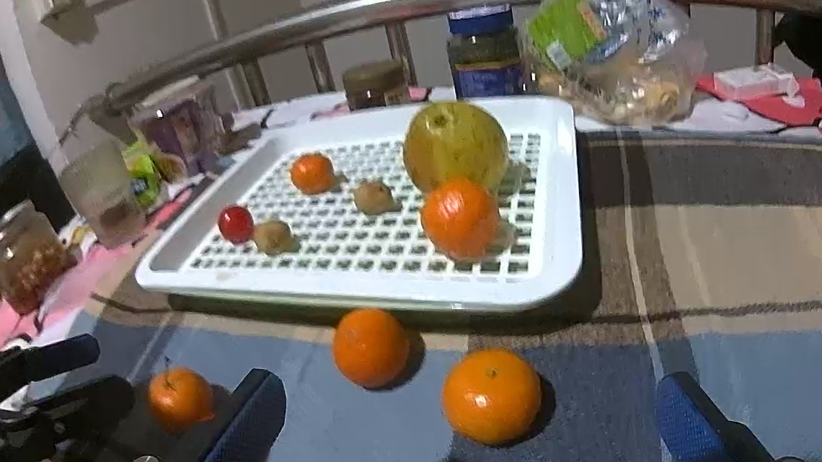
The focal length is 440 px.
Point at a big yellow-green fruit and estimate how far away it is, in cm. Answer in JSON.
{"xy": [457, 146], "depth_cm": 26.8}
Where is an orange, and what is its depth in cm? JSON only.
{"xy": [492, 397], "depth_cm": 16.5}
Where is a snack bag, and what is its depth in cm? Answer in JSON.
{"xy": [613, 52], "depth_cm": 37.1}
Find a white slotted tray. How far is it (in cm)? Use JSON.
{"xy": [564, 225], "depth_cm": 23.5}
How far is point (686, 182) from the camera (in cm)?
30.5
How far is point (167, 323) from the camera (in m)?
0.272
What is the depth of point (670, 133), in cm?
37.4
